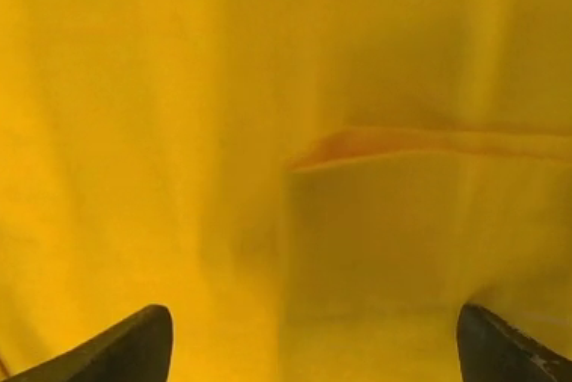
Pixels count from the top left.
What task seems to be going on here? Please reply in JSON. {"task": "possibly handling a piece of fabric", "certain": false}
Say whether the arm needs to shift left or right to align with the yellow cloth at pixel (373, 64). right
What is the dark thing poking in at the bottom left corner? It looks like one of the gripper's fingers.
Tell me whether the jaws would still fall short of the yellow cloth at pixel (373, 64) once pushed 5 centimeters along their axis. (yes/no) No.
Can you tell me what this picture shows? It is a close-up of yellow fabric with a pocket-like opening on the right, with two dark gripper fingertips at the bottom corners.
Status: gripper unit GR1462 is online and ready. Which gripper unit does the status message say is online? The status message says unit GR1462 is online.
